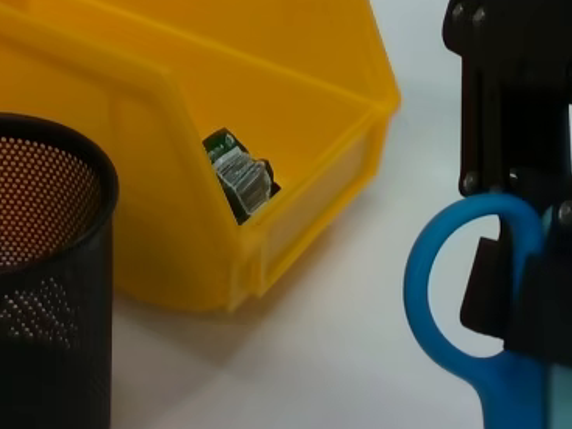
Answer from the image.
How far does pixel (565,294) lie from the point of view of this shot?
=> 18.7 cm
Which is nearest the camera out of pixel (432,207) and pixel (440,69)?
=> Pixel (432,207)
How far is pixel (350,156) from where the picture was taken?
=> 40.8 cm
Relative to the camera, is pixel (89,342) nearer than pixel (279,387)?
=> Yes
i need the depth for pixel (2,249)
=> 33.2 cm
